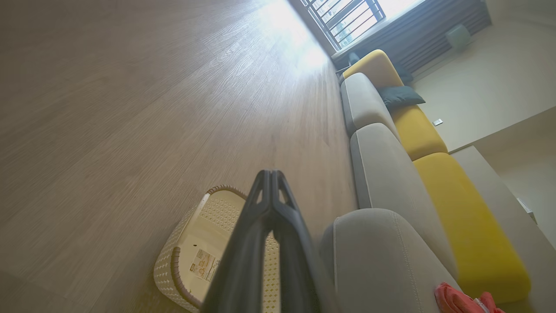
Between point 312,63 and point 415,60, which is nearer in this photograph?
point 312,63

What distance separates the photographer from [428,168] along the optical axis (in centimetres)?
181.5

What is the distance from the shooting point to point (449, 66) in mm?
2993

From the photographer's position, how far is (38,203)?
1.150 feet

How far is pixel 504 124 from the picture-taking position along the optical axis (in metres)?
1.95

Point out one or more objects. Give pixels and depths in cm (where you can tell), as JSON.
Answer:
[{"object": "basket", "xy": [183, 257]}, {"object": "seat", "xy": [382, 257], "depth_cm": 62.0}]

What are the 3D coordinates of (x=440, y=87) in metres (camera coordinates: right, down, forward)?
(2.263, -0.875, 2.842)

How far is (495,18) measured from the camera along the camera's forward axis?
109.99 inches

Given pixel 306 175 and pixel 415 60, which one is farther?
pixel 415 60

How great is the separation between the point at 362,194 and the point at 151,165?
1.26m

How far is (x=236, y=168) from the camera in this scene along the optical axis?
744mm

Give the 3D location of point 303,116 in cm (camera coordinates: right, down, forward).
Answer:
(18.5, -23.2, 142.9)

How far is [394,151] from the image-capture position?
146.5cm

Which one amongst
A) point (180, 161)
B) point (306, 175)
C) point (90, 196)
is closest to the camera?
point (90, 196)

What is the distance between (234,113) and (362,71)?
2.48 meters

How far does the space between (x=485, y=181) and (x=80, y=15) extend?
106.51 inches

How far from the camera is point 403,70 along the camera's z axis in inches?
129.50

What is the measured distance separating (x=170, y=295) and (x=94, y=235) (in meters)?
0.18
